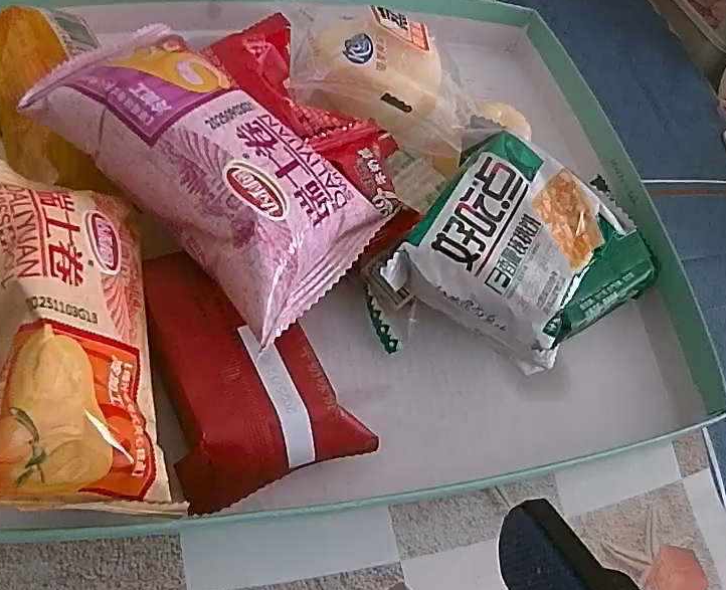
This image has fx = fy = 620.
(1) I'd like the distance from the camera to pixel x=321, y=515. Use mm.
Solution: approx. 181 mm
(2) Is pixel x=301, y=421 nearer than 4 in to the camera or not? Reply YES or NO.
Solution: NO
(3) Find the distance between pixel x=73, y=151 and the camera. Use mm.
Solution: approx. 172 mm
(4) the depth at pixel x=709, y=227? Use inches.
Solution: approx. 12.4 in
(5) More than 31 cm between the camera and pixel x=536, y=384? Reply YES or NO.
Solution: NO
